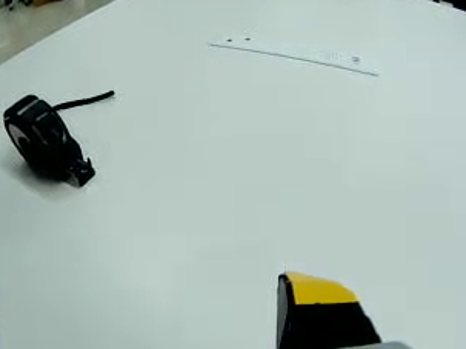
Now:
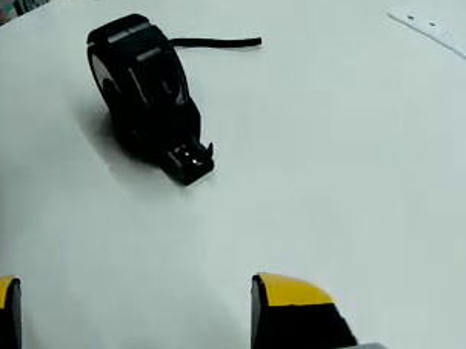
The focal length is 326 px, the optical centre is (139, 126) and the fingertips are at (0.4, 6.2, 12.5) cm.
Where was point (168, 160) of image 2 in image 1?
[67, 175]
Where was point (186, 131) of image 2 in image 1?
[74, 157]
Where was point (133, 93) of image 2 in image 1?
[38, 140]
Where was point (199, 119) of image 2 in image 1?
[79, 147]
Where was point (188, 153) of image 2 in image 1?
[77, 168]
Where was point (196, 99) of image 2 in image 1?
[74, 136]
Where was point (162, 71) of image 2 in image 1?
[51, 124]
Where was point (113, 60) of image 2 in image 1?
[22, 124]
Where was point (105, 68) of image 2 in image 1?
[19, 130]
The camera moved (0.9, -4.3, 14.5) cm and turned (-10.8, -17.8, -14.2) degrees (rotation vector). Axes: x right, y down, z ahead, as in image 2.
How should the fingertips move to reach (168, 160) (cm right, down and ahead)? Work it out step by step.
Same point in image 1: (67, 175)
Lens distortion: small
Corrected for the turn = (67, 175) rotated by (10.8, 17.8, 14.2) degrees = (167, 107)
Disparity in y = 107 - 160 = -53 px
Pixels from centre = 107 - 126 = -19 px
Depth = (focal length × move down - pixels from centre × move ahead) / disparity = (326 × (-4.3) - (-19) × 14.5) / (-53) = (-1401.8 - (-275.5)) / (-53) = -1126.3 / (-53) = 21.3 cm
Right of the camera = (x - centre x) × depth / focal length = (168 - 139) × 21.3 / 326 = 1.9 cm
Down from the camera = (y - centre y) × depth / focal length = (160 - 126) × 21.3 / 326 = 2.2 cm
Offset = (right, down, depth) - fingertips = (1.9, 2.2, 21.3) - (0.4, 6.2, 12.5) = (1.5, -4.0, 8.8) cm
Between the fingers? no
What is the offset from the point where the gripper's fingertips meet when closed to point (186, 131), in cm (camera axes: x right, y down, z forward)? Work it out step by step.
Same point in image 1: (74, 157)
Lens distortion: small
Corrected for the turn = (74, 157) rotated by (10.8, 17.8, 14.2) degrees = (178, 91)
Disparity in y = 91 - 131 = -40 px
Pixels from centre = 91 - 126 = -35 px
Depth = (focal length × move down - pixels from centre × move ahead) / disparity = (326 × (-4.3) - (-35) × 14.5) / (-40) = (-1401.8 - (-507.5)) / (-40) = -894.3 / (-40) = 22.4 cm
Right of the camera = (x - centre x) × depth / focal length = (186 - 139) × 22.4 / 326 = 3.2 cm
Down from the camera = (y - centre y) × depth / focal length = (131 - 126) × 22.4 / 326 = 0.3 cm
Offset = (right, down, depth) - fingertips = (3.2, 0.3, 22.4) - (0.4, 6.2, 12.5) = (2.8, -5.9, 9.9) cm
Between the fingers? no
